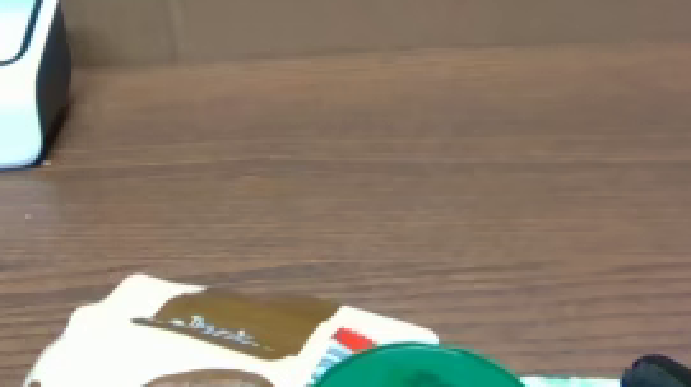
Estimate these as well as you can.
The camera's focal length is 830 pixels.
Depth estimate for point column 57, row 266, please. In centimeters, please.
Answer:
42.2 centimeters
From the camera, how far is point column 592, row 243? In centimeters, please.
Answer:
42.2 centimeters
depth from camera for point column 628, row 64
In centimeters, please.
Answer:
58.5 centimeters
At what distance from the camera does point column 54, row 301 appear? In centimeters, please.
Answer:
39.8 centimeters
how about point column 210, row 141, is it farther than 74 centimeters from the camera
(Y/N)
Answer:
N
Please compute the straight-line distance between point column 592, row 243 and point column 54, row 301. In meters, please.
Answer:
0.262 meters
